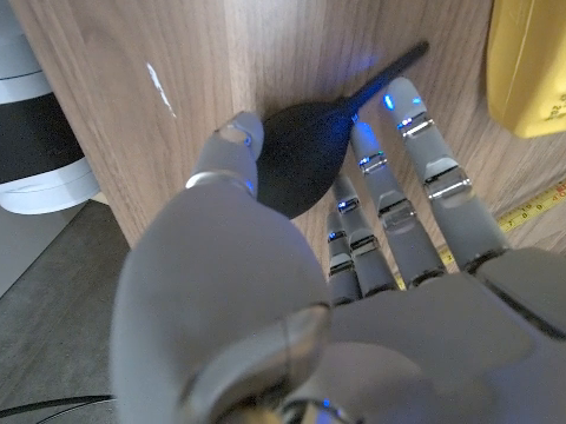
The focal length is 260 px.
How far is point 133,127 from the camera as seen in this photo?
18.8cm

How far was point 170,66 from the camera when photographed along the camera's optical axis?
0.162 meters

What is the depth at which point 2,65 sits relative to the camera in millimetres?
365

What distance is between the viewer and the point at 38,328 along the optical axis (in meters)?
1.016

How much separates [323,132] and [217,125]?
0.076m

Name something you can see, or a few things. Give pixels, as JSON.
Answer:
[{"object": "pipette", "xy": [290, 160]}]

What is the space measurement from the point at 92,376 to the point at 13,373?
0.235m

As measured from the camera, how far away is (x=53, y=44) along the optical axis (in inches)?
6.43

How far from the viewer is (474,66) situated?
0.140 m

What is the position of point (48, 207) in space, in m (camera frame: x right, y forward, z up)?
(-0.359, 0.455, 0.004)

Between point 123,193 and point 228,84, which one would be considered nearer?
point 228,84

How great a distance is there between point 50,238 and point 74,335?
475 millimetres

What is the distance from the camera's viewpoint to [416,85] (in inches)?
5.89

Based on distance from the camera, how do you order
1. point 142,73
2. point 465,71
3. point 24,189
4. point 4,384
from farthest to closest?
point 4,384 > point 24,189 > point 142,73 > point 465,71

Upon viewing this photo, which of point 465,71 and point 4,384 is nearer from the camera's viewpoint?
point 465,71

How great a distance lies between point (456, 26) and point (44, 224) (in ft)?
5.079

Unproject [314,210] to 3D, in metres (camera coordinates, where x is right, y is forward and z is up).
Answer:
(0.027, 0.211, 0.001)

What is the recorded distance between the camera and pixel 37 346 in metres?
0.974
